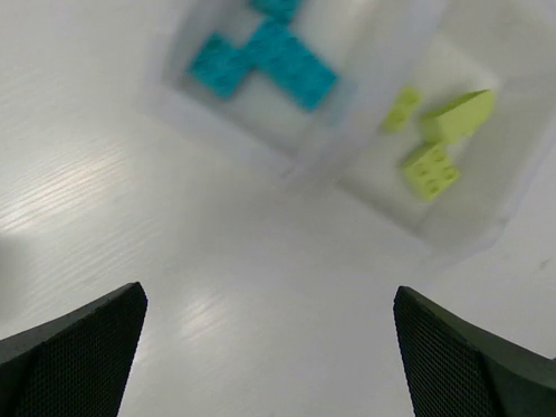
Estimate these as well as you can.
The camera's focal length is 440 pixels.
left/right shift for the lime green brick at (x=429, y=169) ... right: 0.11 metres
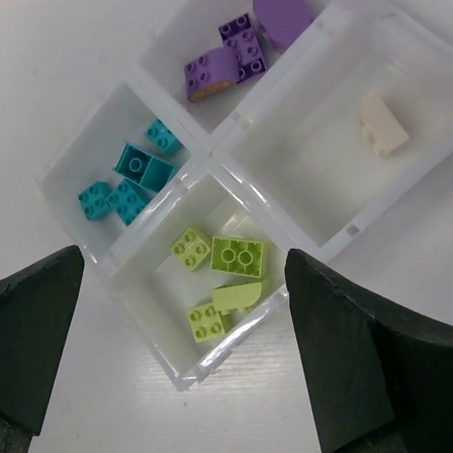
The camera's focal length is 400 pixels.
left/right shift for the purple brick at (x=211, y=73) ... right: 0.02 metres
